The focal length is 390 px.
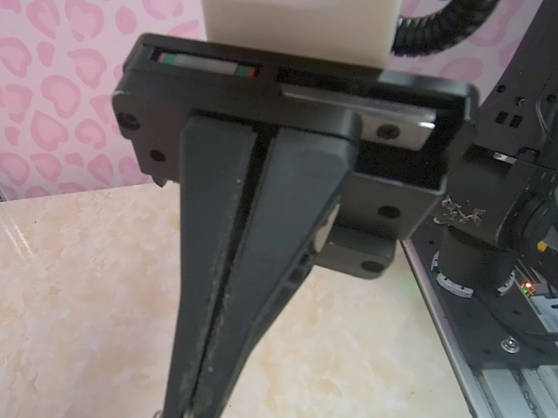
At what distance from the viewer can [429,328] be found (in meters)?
0.432

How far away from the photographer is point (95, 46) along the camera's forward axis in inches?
23.72

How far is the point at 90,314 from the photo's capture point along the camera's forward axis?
45.0 cm

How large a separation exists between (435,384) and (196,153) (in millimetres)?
360

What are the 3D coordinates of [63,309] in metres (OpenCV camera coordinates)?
(-0.285, 0.125, 0.457)

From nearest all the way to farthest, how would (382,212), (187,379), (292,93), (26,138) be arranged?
(187,379) → (292,93) → (382,212) → (26,138)

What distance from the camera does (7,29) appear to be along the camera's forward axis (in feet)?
1.858

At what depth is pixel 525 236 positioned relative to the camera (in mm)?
395

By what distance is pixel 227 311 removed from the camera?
9.4 centimetres

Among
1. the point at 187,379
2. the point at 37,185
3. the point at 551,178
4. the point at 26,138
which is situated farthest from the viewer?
the point at 37,185

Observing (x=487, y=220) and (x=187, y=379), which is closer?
(x=187, y=379)

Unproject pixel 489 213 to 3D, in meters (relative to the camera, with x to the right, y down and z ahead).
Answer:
(0.168, 0.006, 0.385)

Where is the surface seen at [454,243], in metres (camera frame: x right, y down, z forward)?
(0.160, 0.034, 0.432)

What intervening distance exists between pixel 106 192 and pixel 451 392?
0.570 metres

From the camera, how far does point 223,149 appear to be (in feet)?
0.345

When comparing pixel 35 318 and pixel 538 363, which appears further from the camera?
pixel 35 318

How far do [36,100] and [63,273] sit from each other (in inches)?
12.72

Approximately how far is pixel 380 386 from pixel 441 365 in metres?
0.060

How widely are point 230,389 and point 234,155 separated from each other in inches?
2.24

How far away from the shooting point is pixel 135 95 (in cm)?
11.0

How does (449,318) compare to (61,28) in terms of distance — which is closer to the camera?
(449,318)

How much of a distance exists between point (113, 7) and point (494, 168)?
537 mm

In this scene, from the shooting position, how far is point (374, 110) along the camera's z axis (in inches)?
4.60
